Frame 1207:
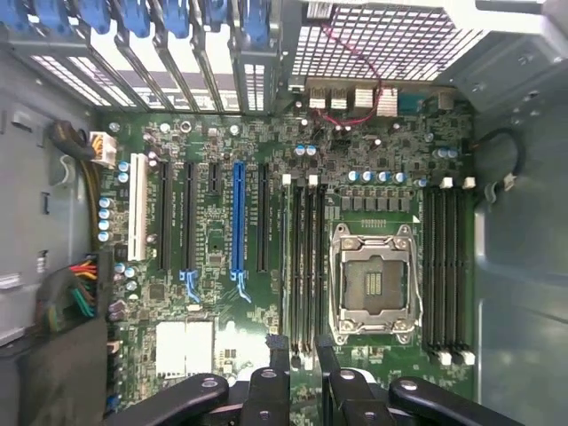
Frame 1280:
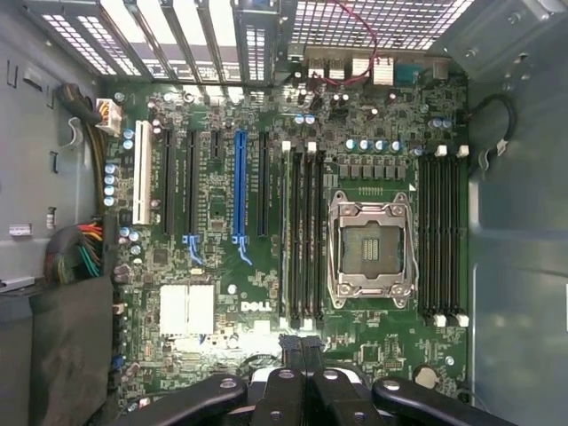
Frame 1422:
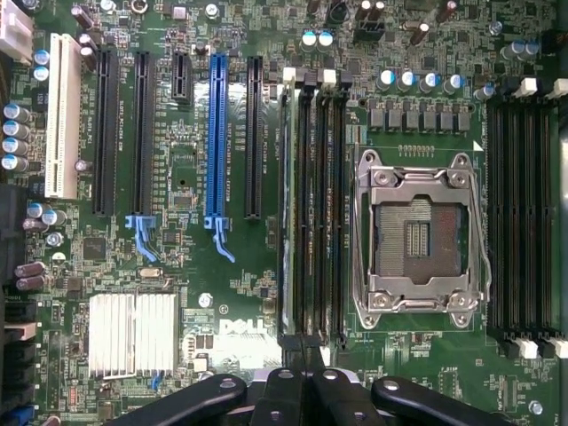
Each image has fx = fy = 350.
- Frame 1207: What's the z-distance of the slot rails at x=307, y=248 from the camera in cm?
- That's 29.7 cm.
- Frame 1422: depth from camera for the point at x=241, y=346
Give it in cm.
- 19.6 cm, roughly.
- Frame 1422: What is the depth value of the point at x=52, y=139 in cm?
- That's 17.8 cm.
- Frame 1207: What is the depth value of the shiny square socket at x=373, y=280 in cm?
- I'd estimate 29.9 cm.
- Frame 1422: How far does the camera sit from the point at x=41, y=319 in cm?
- Its depth is about 18.9 cm.
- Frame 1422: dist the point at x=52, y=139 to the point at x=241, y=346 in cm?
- Around 14.9 cm, point to point.
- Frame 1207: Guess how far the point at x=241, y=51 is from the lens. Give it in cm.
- The point at x=241, y=51 sits about 19.1 cm away.
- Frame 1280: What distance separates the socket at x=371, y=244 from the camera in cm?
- About 30.8 cm from the camera.
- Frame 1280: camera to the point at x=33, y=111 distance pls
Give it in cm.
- That's 21.6 cm.
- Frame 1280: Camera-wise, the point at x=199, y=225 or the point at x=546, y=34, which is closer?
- The point at x=546, y=34 is the nearer one.
